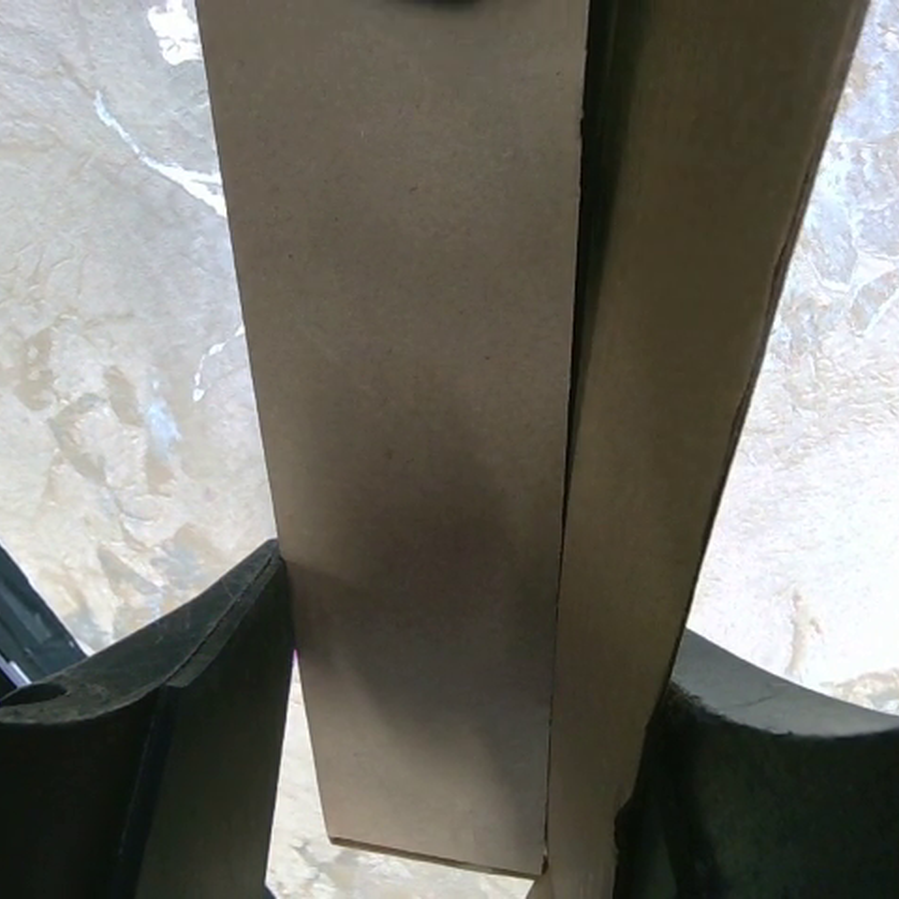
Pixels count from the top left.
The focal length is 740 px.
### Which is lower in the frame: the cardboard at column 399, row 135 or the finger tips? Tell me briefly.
The finger tips are lower in the frame.

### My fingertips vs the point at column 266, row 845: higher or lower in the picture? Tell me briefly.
In the picture, the fingertips appear higher than the point at column 266, row 845.

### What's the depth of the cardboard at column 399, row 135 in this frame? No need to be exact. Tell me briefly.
Close to 4 inches.

